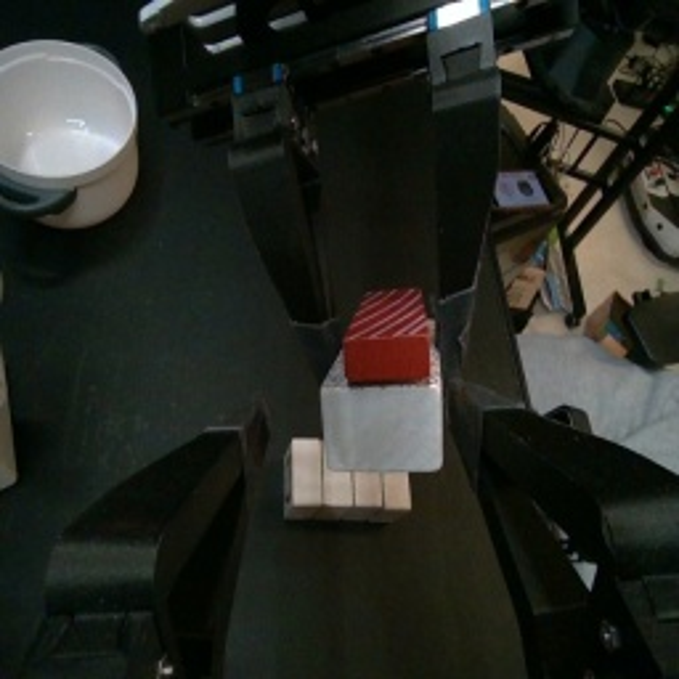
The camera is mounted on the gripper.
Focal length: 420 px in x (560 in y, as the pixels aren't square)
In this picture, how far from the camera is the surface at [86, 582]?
I'd say 69 mm.
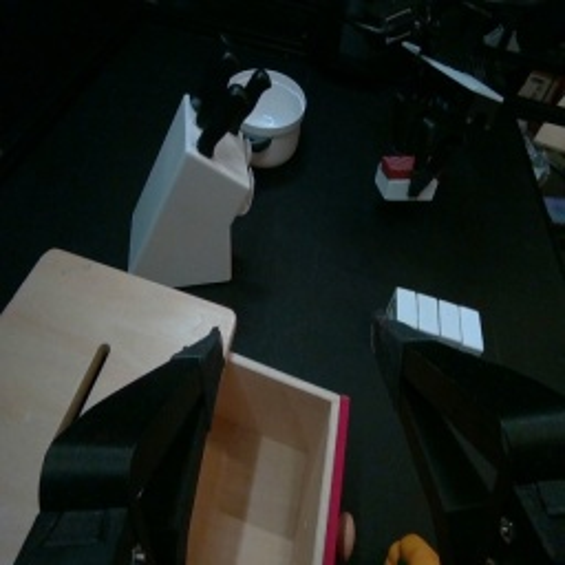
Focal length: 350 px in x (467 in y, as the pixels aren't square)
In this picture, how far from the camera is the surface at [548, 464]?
I'd say 72 mm.
